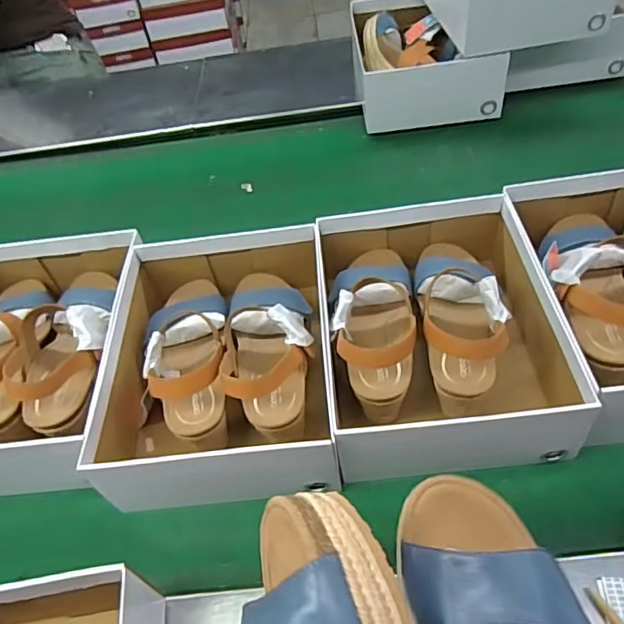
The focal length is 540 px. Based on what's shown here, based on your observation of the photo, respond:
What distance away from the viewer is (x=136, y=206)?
3.228ft

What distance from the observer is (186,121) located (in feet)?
3.440

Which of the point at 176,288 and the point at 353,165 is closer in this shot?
the point at 176,288

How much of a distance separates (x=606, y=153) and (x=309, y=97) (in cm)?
55.8

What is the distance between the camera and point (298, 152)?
95.1 cm

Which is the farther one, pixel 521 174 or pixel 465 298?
pixel 521 174

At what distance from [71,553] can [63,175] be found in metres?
0.737

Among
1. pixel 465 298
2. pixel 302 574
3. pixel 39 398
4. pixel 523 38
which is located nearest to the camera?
pixel 302 574

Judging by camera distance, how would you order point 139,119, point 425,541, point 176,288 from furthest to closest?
point 139,119 > point 176,288 > point 425,541

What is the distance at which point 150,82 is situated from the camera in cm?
116.5

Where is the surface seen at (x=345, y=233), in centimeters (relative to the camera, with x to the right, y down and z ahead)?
(4.2, -9.9, 68.2)

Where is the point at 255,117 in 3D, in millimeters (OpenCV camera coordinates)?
(-111, -385, 1065)

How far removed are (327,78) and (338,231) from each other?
577mm

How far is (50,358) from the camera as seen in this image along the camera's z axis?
616 millimetres

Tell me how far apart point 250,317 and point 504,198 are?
338 millimetres

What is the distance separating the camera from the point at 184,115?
105.9 centimetres

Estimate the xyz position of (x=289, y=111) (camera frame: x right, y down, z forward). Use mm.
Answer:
(-45, -395, 1064)

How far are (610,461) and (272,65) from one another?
39.76 inches

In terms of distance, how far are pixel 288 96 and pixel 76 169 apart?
0.443 meters

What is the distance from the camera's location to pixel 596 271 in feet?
2.140

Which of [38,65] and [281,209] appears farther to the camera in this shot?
[38,65]

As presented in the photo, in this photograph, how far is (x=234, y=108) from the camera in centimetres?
110.0

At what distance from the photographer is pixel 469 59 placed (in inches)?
34.64
